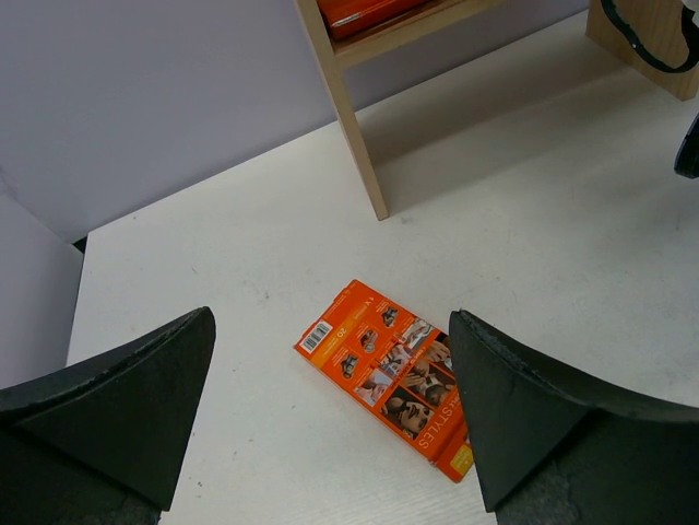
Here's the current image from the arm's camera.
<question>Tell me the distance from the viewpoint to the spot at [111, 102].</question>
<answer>Roughly 580 millimetres.</answer>
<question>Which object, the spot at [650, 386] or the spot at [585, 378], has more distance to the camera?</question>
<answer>The spot at [650, 386].</answer>
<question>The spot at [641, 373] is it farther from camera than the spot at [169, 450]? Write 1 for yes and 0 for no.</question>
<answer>1</answer>
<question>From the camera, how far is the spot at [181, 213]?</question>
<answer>Roughly 669 millimetres.</answer>
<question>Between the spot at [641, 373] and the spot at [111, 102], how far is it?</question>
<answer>Roughly 684 millimetres.</answer>
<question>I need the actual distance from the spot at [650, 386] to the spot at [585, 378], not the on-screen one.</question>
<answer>Roughly 330 millimetres.</answer>
